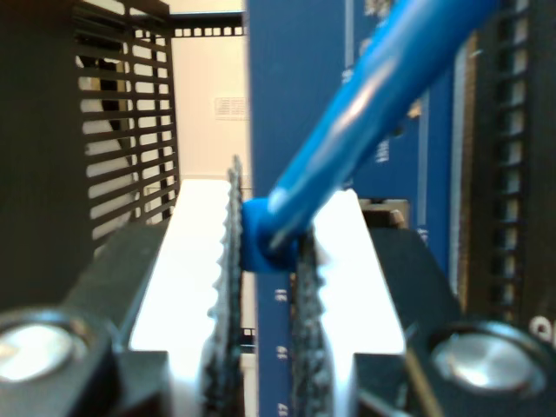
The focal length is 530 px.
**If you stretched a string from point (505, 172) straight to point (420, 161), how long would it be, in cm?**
Best guess: 1.7 cm.

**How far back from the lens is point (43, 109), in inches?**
Depth: 11.8 in.

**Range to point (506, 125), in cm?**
10.3 cm.

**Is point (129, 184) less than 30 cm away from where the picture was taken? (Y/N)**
N

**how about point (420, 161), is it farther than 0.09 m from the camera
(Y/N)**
Y

